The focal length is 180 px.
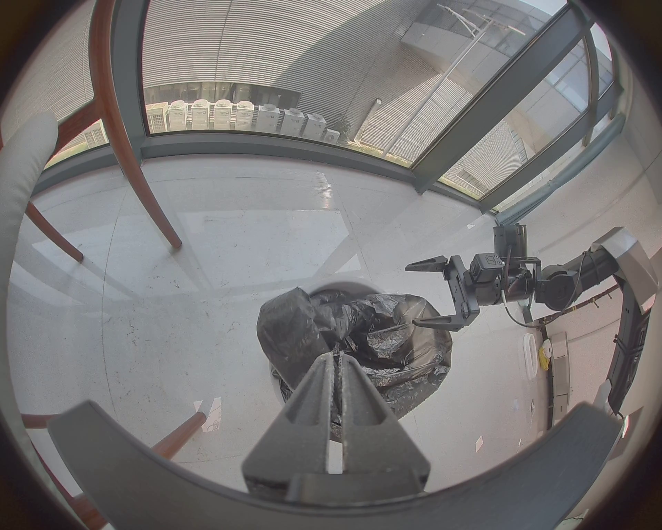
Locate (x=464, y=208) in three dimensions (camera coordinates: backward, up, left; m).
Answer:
(-1.413, 0.534, -1.256)

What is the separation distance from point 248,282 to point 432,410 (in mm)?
754

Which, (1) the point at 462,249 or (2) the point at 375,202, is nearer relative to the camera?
(2) the point at 375,202

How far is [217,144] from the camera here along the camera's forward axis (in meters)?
0.47

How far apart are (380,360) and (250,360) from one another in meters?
0.29

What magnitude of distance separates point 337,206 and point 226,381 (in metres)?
0.64

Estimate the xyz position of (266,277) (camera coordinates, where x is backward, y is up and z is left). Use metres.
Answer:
(-0.440, -0.034, 0.167)

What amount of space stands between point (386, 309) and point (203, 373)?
39.6 centimetres

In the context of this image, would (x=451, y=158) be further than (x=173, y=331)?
Yes

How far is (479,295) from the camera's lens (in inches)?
9.12

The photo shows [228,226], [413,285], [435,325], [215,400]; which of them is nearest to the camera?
[435,325]

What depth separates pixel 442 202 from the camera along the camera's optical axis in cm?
118.8

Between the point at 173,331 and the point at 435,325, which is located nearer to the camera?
the point at 435,325

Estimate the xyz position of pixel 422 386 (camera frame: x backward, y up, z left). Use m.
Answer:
(-0.210, -0.174, -0.131)

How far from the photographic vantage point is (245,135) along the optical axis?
529mm

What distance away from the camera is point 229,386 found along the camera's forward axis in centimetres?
31.0

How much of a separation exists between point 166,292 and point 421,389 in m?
0.53

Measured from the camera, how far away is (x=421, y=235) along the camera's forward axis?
2.772 ft

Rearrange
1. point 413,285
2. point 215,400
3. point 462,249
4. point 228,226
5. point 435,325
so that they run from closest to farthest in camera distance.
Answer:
point 435,325 < point 215,400 < point 228,226 < point 413,285 < point 462,249

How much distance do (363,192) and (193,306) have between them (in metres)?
0.75

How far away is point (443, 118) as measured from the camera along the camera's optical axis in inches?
27.26

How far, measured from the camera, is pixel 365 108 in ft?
1.95

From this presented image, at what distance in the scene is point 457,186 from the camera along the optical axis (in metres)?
1.35
